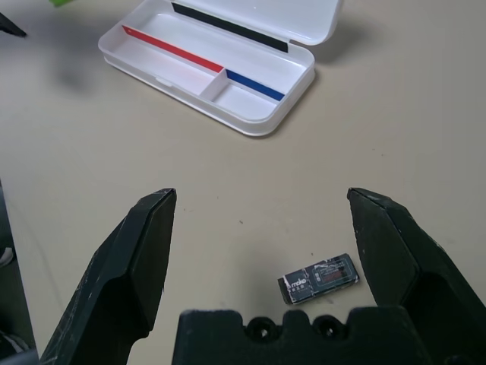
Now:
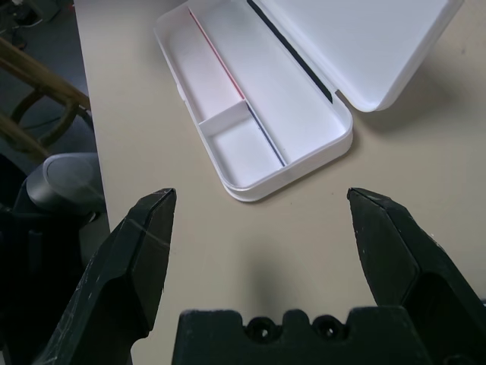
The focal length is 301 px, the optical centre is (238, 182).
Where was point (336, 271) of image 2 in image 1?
[221, 259]
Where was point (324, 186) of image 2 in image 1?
[211, 192]
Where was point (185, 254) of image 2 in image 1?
hidden
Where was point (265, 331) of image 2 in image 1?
on the gripper
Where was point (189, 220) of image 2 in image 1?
[97, 234]
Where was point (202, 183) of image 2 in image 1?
[107, 201]
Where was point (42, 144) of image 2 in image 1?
out of view
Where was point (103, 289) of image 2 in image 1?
on the gripper
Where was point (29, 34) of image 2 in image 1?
out of view
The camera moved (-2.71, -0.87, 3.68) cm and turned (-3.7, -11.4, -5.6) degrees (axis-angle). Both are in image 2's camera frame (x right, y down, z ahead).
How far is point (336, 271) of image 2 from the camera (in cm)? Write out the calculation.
In image 1: (221, 259)
Lens distortion: small
With the camera's turn undone = (221, 259) rotated by (3.7, 11.4, 5.6) degrees = (274, 240)
Disparity in x = 274 - 336 = -62 px
Pixels from centre = 274 - 238 = 36 px
Depth = (focal length * move right - pixels from centre * move ahead) / disparity = (301 * (-2.71) - 36 * 3.68) / (-62) = (-815.71 - 132.48) / (-62) = -948.19 / (-62) = 15.3 cm
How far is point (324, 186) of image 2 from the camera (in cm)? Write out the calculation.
In image 1: (211, 192)
Lens distortion: small
With the camera's turn undone = (211, 192) rotated by (3.7, 11.4, 5.6) degrees = (271, 173)
Disparity in x = 271 - 324 = -53 px
Pixels from centre = 271 - 238 = 33 px
Depth = (focal length * move right - pixels from centre * move ahead) / disparity = (301 * (-2.71) - 33 * 3.68) / (-53) = (-815.71 - 121.44) / (-53) = -937.15 / (-53) = 17.7 cm
